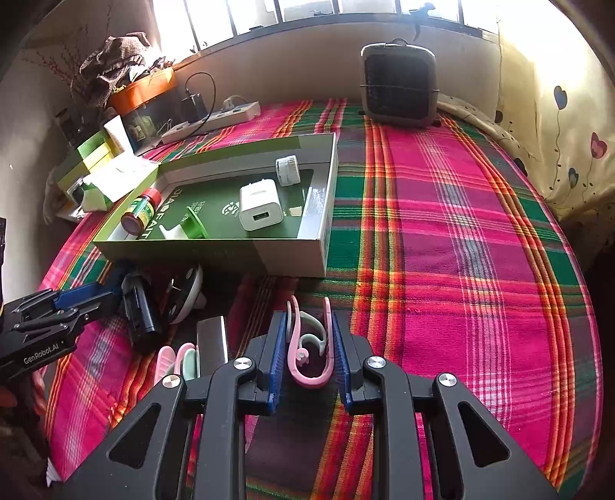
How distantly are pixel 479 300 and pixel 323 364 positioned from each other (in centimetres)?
10.4

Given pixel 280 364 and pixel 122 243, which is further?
pixel 122 243

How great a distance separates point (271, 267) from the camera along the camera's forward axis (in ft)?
0.488

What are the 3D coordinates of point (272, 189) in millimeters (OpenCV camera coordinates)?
(-27, -56, 186)

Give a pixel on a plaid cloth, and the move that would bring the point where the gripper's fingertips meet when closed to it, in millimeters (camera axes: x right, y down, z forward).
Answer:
(461, 230), offset (120, -58, 26)

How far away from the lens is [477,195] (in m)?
0.178

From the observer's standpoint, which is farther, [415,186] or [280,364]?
[415,186]

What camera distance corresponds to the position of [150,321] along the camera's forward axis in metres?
0.128

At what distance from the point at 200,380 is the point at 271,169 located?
0.223 m

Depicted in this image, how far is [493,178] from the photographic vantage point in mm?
192

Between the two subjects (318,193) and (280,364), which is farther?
(318,193)

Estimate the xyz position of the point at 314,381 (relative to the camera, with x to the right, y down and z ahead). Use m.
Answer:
(0.004, 0.056, 0.097)

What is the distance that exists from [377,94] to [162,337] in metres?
0.385

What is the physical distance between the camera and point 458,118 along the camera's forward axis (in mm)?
322

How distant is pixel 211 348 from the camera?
120mm

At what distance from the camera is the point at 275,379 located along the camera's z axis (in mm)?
75

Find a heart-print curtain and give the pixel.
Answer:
[568, 134]

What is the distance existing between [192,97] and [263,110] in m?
0.174

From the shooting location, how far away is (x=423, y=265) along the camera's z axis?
0.467 feet
